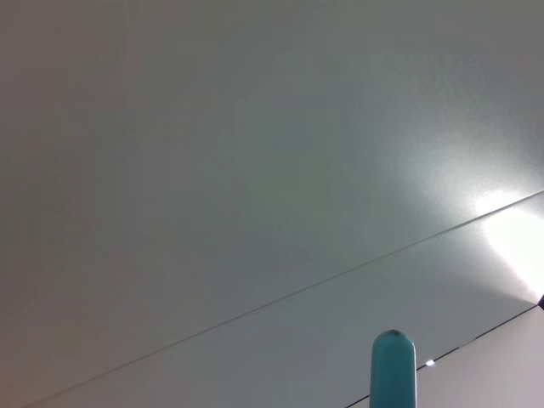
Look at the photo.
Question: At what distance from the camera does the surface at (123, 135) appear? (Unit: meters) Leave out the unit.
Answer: 0.345

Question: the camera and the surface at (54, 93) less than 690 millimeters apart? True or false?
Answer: True

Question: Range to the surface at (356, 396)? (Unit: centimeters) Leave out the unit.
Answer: 91.2

